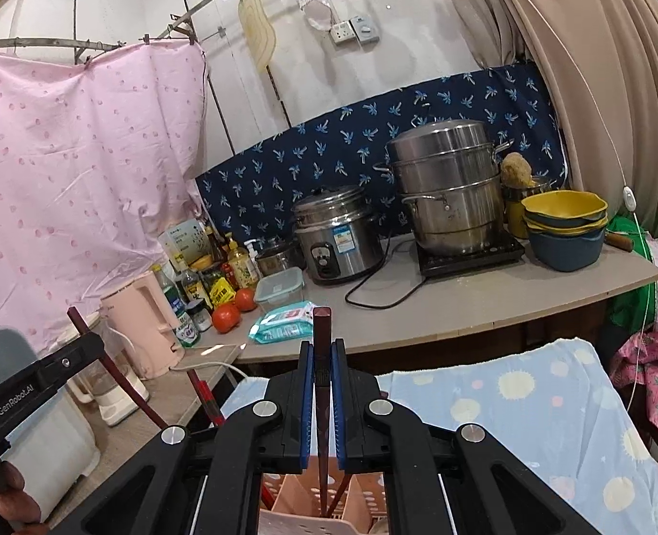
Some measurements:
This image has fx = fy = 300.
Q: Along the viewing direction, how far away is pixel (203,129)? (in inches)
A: approximately 46.3 inches
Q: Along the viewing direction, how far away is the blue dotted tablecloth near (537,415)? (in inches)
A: approximately 11.7 inches
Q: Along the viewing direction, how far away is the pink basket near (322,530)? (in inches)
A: approximately 6.7 inches
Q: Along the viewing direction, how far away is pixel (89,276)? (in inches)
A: approximately 26.0 inches
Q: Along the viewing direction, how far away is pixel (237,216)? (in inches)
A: approximately 48.5 inches
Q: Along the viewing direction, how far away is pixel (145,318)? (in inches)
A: approximately 24.2 inches
